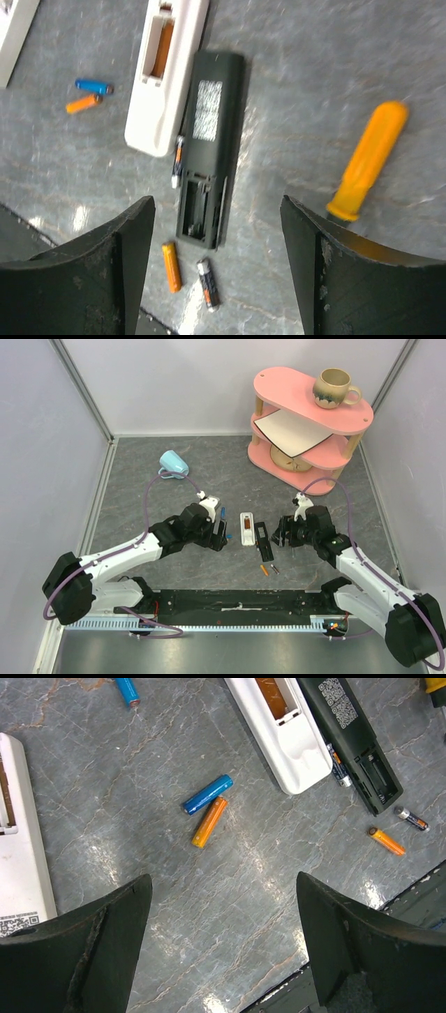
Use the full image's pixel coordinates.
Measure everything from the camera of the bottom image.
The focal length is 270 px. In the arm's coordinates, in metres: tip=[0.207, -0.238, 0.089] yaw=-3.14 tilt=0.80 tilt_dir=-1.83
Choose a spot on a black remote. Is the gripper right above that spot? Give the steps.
Black remote: at (356, 741)
Where the gripper would land: (199, 861)
Gap right in the picture ~ 0.134 m
Gap up in the picture ~ 0.101 m
Picture right, in the arm's axes = (cos(yaw), sin(yaw)) = (cos(-3.14), sin(-3.14)) = (-1.000, -0.002)
Picture up, in the arm's axes = (-sin(yaw), cos(yaw)) = (0.002, -1.000)
Move = gap right * picture right + gap up * picture up = 0.134 * (-1.000, -0.002) + 0.101 * (0.002, -1.000) = (-0.134, -0.101) m
New position = tip + move = (0.207, -0.238) + (-0.134, -0.101) = (0.073, -0.339) m
Length of the move = sqrt((-0.134)**2 + (-0.101)**2) = 0.168 m
Lined up (within 0.02 m)? 0.168 >= 0.02, so no
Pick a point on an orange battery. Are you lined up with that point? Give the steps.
Orange battery: at (209, 822)
Where the gripper would land: (199, 861)
Gap right in the picture ~ 0.007 m
Gap up in the picture ~ 0.032 m
Picture right, in the arm's axes = (cos(yaw), sin(yaw)) = (cos(-3.14), sin(-3.14)) = (-1.000, -0.002)
Picture up, in the arm's axes = (-sin(yaw), cos(yaw)) = (0.002, -1.000)
Move = gap right * picture right + gap up * picture up = 0.007 * (-1.000, -0.002) + 0.032 * (0.002, -1.000) = (-0.007, -0.032) m
New position = tip + move = (0.207, -0.238) + (-0.007, -0.032) = (0.200, -0.270) m
Length of the move = sqrt((-0.007)**2 + (-0.032)**2) = 0.033 m
Lined up (within 0.02 m)? 0.033 >= 0.02, so no
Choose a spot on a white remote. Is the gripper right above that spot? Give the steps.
White remote: at (20, 845)
Where the gripper would land: (199, 861)
Gap right in the picture ~ -0.118 m
Gap up in the picture ~ 0.018 m
Picture right, in the arm's axes = (cos(yaw), sin(yaw)) = (cos(-3.14), sin(-3.14)) = (-1.000, -0.002)
Picture up, in the arm's axes = (-sin(yaw), cos(yaw)) = (0.002, -1.000)
Move = gap right * picture right + gap up * picture up = -0.118 * (-1.000, -0.002) + 0.018 * (0.002, -1.000) = (0.118, -0.018) m
New position = tip + move = (0.207, -0.238) + (0.118, -0.018) = (0.325, -0.256) m
Length of the move = sqrt(0.118**2 + (-0.018)**2) = 0.119 m
Lined up (within 0.02 m)? 0.119 >= 0.02, so no
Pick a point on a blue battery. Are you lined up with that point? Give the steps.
Blue battery: at (208, 795)
Where the gripper would land: (199, 861)
Gap right in the picture ~ 0.005 m
Gap up in the picture ~ 0.053 m
Picture right, in the arm's axes = (cos(yaw), sin(yaw)) = (cos(-3.14), sin(-3.14)) = (-1.000, -0.002)
Picture up, in the arm's axes = (-sin(yaw), cos(yaw)) = (0.002, -1.000)
Move = gap right * picture right + gap up * picture up = 0.005 * (-1.000, -0.002) + 0.053 * (0.002, -1.000) = (-0.005, -0.053) m
New position = tip + move = (0.207, -0.238) + (-0.005, -0.053) = (0.202, -0.291) m
Length of the move = sqrt((-0.005)**2 + (-0.053)**2) = 0.053 m
Lined up (within 0.02 m)? 0.053 >= 0.02, so no
